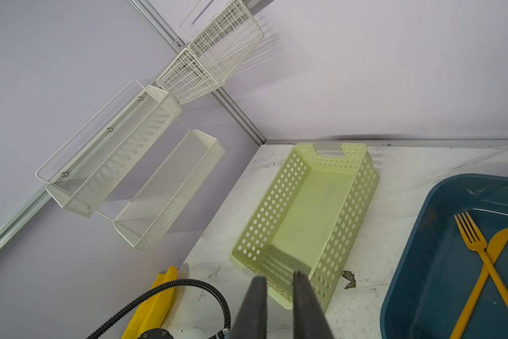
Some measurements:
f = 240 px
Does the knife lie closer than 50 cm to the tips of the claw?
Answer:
Yes.
